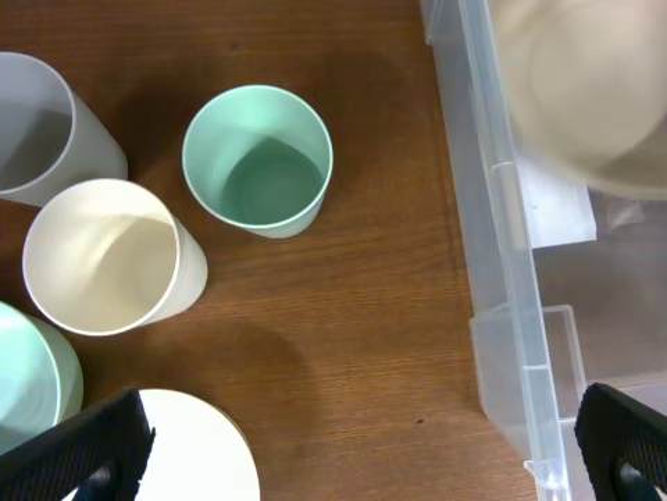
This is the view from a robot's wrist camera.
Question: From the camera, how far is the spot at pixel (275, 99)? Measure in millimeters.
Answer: 248

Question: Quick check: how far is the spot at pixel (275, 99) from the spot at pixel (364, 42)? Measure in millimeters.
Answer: 129

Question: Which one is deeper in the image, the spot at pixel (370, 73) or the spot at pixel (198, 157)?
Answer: spot at pixel (370, 73)

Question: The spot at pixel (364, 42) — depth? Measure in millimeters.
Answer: 338

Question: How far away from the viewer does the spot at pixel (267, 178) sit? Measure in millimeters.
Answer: 316

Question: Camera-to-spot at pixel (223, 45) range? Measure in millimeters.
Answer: 341

